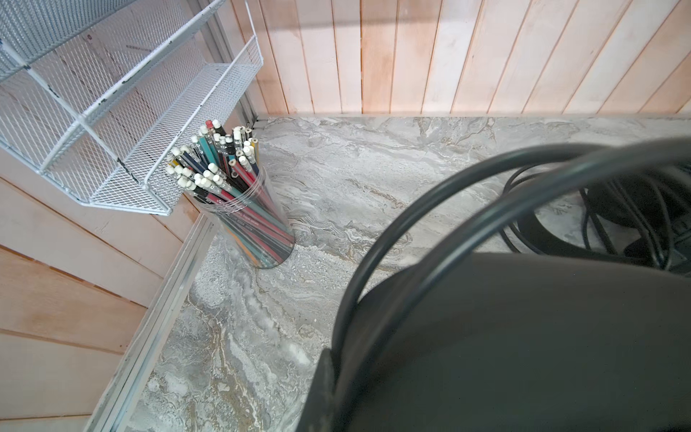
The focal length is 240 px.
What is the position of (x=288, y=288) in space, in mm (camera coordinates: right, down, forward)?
(-73, 89, 352)

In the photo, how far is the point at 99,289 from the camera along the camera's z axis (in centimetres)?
33.4

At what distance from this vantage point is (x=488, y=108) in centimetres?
53.3

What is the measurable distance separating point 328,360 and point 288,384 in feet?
0.828

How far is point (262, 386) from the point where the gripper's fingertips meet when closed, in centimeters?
25.5

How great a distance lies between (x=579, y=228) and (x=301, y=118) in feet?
1.782

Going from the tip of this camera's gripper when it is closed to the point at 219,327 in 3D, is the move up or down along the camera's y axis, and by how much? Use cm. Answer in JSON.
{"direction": "down", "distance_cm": 8.4}

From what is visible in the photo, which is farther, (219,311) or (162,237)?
(162,237)

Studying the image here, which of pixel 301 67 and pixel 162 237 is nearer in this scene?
pixel 162 237

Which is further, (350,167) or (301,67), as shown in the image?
(301,67)

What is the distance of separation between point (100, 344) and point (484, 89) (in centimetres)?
78.4

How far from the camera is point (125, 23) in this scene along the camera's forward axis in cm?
31.5

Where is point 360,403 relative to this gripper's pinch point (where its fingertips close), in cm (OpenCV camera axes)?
(0.6, -1.0, -3.5)

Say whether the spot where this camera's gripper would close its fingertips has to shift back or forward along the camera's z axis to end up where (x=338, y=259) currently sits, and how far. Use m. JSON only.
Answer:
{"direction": "forward", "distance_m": 0.274}

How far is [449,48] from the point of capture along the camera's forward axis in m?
0.463

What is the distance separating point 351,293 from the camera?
87mm

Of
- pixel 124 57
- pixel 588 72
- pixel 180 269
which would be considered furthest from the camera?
pixel 588 72

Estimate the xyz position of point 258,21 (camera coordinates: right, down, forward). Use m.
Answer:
(-0.157, -0.370, 0.476)

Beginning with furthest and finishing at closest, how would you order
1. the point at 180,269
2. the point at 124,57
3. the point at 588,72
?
the point at 588,72 → the point at 180,269 → the point at 124,57

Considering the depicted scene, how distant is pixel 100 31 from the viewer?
0.287 m

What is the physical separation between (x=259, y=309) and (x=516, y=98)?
24.70 inches

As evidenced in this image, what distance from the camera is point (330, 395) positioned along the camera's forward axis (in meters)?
0.070

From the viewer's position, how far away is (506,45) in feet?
1.457

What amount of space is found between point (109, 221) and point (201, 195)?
220mm

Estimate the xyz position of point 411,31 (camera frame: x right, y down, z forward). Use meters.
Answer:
(0.136, -0.333, 0.451)

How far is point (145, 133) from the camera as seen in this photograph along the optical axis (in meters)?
0.366

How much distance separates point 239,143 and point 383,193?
9.94 inches
